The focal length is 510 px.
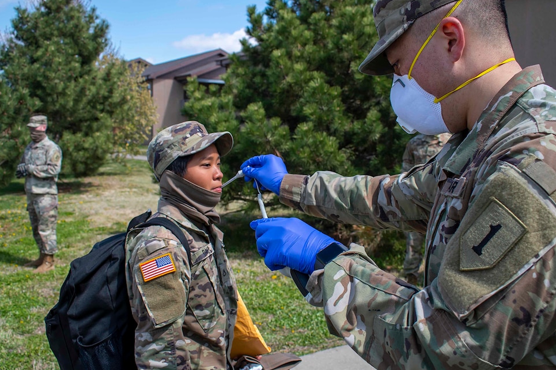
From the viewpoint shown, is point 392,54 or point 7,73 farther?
point 7,73

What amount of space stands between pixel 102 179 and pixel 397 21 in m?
17.2

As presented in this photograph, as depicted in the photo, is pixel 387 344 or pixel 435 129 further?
pixel 435 129

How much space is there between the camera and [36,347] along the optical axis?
15.1 feet

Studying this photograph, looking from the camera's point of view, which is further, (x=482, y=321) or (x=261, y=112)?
(x=261, y=112)

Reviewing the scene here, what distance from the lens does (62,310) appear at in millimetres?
2158

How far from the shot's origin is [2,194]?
1521 centimetres

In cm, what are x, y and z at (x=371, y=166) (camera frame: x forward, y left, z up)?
(727, -136, 27)

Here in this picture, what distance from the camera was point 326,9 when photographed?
8238 mm

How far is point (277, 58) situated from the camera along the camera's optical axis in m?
7.40

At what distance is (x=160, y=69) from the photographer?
34.6m

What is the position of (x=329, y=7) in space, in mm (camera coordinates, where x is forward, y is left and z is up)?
(8222, -842, 2874)

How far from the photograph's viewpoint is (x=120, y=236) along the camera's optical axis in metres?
2.44

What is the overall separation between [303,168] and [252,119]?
1.04 m

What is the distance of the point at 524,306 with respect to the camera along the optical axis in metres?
0.99

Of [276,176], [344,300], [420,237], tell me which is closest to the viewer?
[344,300]

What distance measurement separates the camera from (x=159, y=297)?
2.07 metres

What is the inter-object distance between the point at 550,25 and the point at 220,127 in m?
11.4

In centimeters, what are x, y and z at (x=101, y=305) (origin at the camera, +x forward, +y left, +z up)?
(214, 75, -51)

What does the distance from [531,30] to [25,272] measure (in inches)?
553

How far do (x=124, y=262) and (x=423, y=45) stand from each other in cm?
155

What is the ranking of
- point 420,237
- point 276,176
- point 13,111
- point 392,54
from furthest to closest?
point 13,111 → point 420,237 → point 276,176 → point 392,54

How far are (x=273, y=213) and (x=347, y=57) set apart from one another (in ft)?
11.5
